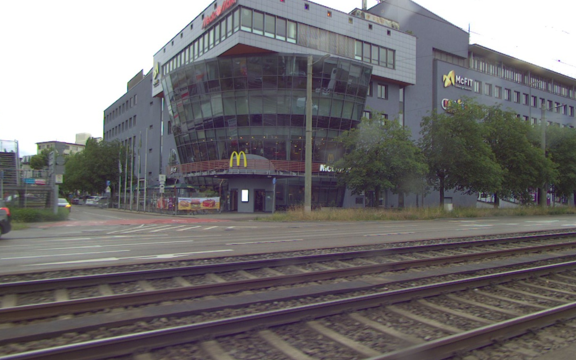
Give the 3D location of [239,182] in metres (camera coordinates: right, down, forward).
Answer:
(-4.97, 0.25, 38.63)

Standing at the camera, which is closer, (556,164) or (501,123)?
(501,123)

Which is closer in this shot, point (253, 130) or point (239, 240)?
point (239, 240)

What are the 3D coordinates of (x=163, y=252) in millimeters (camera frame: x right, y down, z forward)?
(-2992, 1667, 8995)

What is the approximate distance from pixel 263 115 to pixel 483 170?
20694 mm

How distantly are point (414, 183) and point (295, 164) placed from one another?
1201 centimetres

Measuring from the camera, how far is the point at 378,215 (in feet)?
90.4

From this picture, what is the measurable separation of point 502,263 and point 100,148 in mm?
54978

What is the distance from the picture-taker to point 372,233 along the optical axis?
1482 cm

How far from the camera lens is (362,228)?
16732 millimetres

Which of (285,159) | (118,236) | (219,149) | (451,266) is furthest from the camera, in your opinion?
(219,149)

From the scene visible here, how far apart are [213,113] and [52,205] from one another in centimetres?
2015

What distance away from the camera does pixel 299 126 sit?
40.2 metres

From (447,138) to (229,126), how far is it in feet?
68.9

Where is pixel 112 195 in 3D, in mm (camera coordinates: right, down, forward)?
(-22952, 1973, 48508)

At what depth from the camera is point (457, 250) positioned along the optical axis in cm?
1044

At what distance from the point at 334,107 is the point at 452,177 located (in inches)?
541

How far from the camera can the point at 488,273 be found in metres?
6.89

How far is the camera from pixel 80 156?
170 ft

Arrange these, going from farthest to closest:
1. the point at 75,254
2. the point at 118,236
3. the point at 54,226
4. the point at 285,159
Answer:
the point at 285,159 > the point at 54,226 > the point at 118,236 > the point at 75,254

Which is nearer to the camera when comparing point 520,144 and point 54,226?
point 54,226

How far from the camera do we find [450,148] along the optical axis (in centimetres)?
3395

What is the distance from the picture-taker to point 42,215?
2320 cm
